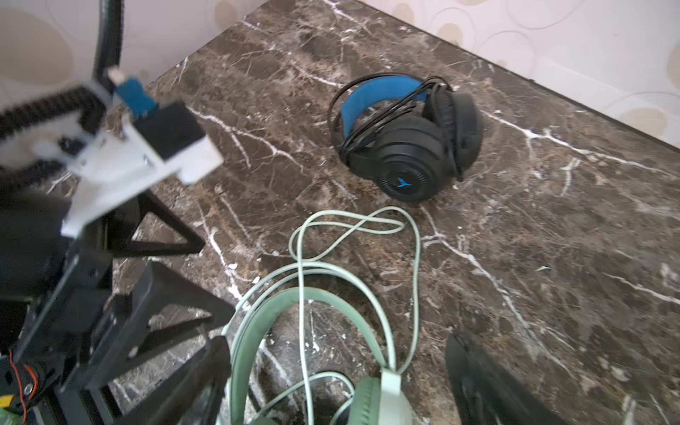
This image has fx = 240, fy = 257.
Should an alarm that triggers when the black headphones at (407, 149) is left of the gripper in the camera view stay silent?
Yes

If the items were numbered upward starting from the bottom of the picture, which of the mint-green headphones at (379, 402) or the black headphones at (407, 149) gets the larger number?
The black headphones

